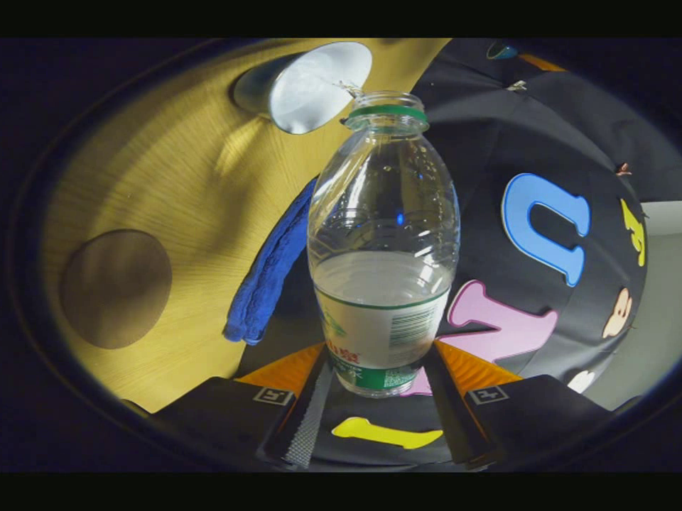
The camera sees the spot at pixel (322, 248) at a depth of 9.5 cm.
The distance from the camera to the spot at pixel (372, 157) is 8.3 cm.
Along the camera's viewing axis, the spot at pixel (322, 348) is 13.9 cm out.
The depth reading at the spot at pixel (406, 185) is 8.0 cm.
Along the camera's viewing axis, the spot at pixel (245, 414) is 5.9 cm out.
